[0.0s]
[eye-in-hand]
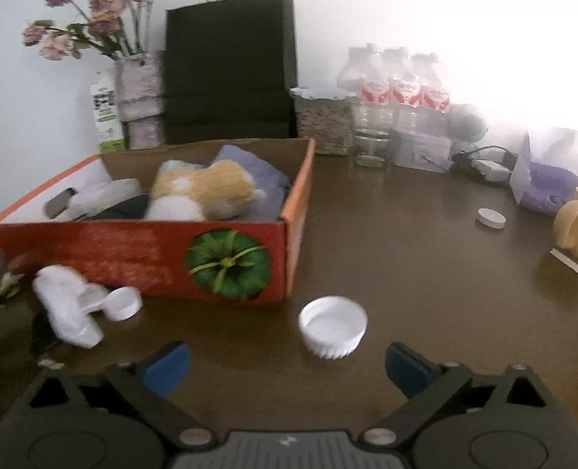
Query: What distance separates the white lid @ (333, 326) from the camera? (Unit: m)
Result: 0.188m
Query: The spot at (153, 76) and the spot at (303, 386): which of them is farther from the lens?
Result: The spot at (153, 76)
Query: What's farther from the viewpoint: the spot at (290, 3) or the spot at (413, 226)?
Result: The spot at (290, 3)
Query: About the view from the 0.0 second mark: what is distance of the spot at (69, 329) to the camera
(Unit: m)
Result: 0.176m
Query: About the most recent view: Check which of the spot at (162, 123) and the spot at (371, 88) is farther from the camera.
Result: The spot at (162, 123)
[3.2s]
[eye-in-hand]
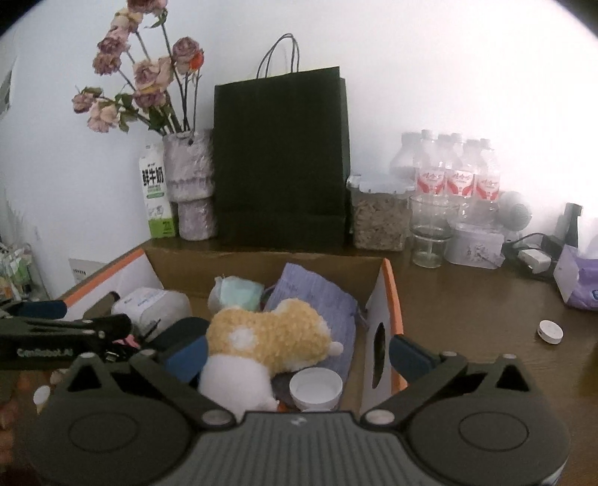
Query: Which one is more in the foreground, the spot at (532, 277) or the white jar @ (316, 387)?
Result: The white jar @ (316, 387)
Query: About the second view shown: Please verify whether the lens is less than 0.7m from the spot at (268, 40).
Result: Yes
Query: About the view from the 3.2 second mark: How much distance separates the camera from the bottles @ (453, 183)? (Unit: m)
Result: 0.451m
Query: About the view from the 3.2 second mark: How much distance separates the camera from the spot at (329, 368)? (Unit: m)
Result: 0.230m
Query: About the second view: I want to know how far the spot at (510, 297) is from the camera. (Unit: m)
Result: 0.328m
